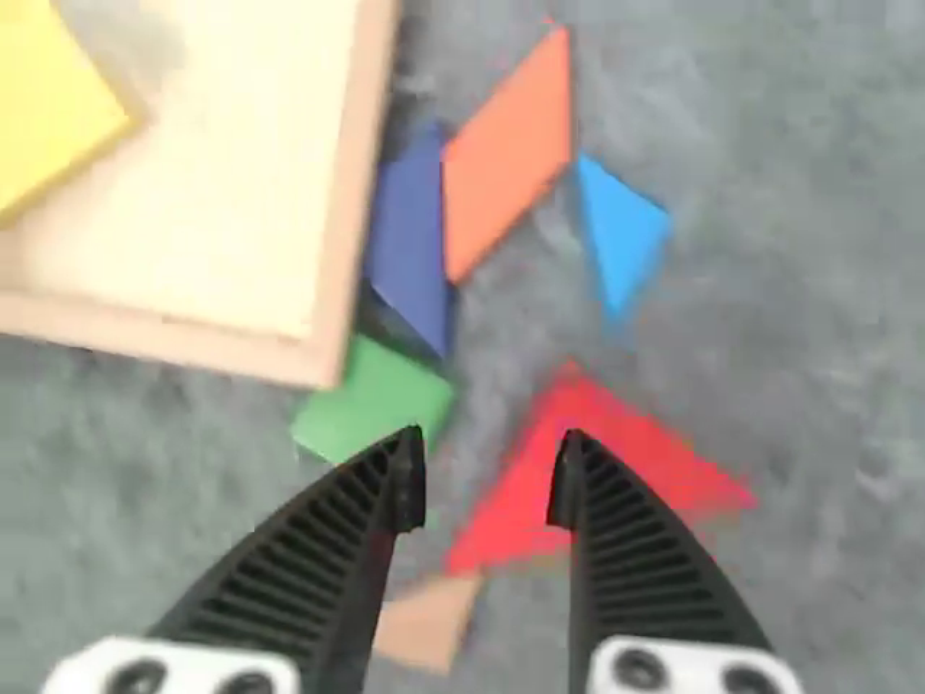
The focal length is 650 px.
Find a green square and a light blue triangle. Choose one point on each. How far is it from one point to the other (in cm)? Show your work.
Green square: pixel (369, 412), depth ≈ 18.0 cm
Light blue triangle: pixel (620, 233), depth ≈ 18.6 cm
Difference across the image ≈ 8.7 cm
Depth difference = 18.6 - 18.0 = 0.6 cm
Distance = √(difference across the image² + depth difference²) = √(8.7² + 0.6²) = 8.7 cm
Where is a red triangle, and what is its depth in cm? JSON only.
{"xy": [645, 451], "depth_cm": 19.3}
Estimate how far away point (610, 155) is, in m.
0.192
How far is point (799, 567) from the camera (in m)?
0.208
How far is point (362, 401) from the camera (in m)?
0.180
